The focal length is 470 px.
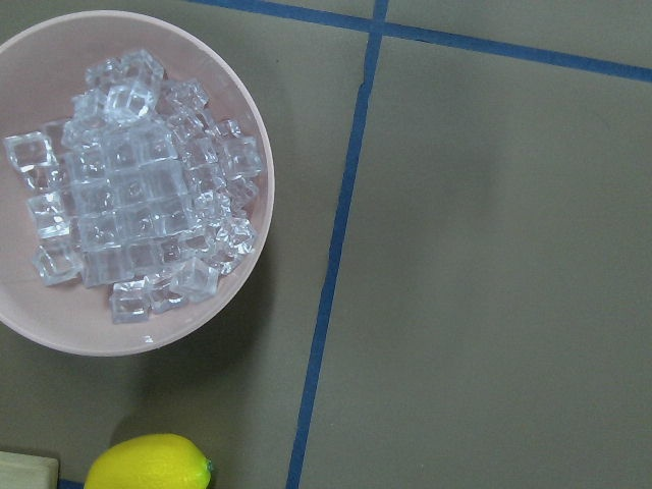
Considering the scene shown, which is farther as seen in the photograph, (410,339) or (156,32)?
(410,339)

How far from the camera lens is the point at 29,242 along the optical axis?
1.058 ft

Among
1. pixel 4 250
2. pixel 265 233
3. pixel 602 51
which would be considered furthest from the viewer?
pixel 602 51

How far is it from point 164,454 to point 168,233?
158 millimetres

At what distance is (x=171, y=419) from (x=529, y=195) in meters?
0.331

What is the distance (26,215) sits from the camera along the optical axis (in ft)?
1.062

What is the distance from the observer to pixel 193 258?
0.317 meters

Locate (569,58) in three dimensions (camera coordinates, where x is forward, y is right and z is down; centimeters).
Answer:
(36.1, 18.6, -14.2)

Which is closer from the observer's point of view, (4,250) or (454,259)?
(4,250)

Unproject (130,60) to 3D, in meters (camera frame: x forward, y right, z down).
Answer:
(0.306, -0.128, -0.119)

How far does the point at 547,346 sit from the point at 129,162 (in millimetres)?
335

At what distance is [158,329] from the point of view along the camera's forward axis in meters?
0.304

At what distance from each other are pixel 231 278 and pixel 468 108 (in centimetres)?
22.0

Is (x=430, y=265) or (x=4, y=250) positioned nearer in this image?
(x=4, y=250)

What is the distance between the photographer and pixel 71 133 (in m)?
0.314

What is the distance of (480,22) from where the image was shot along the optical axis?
36.2cm

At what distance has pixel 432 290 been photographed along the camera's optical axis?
368 millimetres

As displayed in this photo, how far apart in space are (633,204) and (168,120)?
349 mm

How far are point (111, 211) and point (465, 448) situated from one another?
316mm

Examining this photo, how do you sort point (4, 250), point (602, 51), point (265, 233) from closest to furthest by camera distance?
1. point (265, 233)
2. point (4, 250)
3. point (602, 51)

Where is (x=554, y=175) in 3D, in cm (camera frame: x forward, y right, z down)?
(36.3, 17.5, -5.2)

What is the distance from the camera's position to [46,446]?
1.236ft

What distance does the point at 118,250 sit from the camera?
0.315 m
